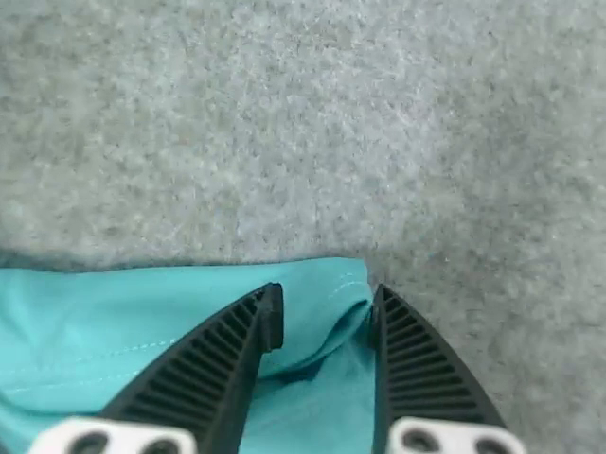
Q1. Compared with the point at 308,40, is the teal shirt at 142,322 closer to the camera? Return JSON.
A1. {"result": true}

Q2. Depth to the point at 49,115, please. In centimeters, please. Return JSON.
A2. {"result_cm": 15.3}

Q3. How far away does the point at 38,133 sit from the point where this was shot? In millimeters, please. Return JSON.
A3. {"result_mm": 152}

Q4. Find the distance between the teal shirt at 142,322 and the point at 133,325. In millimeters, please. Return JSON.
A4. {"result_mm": 3}

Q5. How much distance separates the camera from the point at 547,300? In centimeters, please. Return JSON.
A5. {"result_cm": 16.8}

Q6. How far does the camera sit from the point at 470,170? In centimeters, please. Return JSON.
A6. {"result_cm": 17.0}

